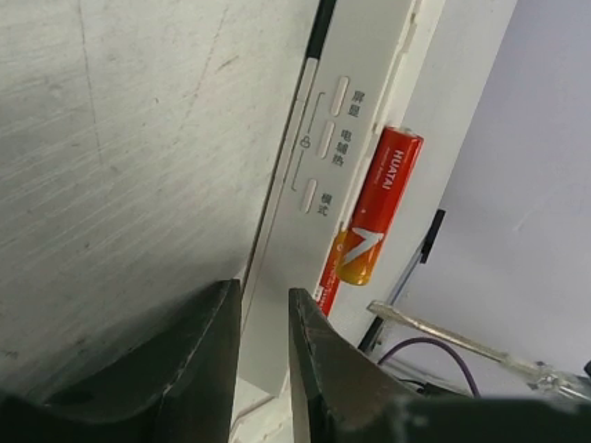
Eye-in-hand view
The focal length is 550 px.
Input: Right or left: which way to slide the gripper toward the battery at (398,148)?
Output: Right.
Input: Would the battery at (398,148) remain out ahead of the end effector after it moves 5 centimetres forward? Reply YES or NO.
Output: NO.
